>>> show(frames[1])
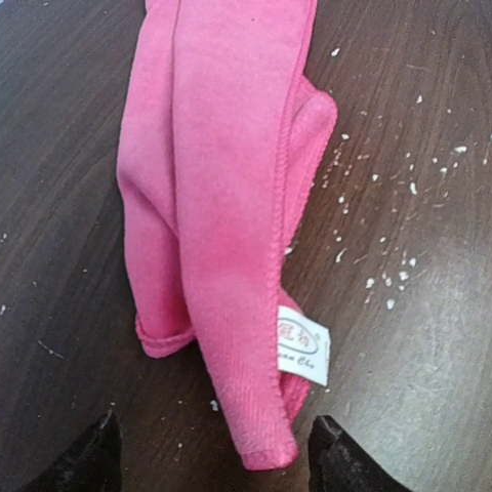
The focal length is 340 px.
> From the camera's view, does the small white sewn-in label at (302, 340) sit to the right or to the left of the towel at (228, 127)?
right
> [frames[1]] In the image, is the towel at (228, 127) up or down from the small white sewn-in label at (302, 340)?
up
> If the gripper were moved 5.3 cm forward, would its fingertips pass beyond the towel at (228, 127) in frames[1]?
no
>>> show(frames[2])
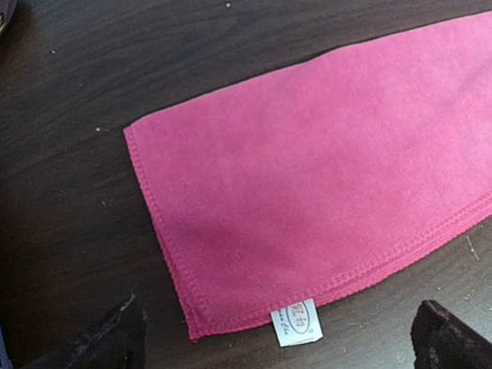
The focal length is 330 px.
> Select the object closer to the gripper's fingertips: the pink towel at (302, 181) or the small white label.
the small white label
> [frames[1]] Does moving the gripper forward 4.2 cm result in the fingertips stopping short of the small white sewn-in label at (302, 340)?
no
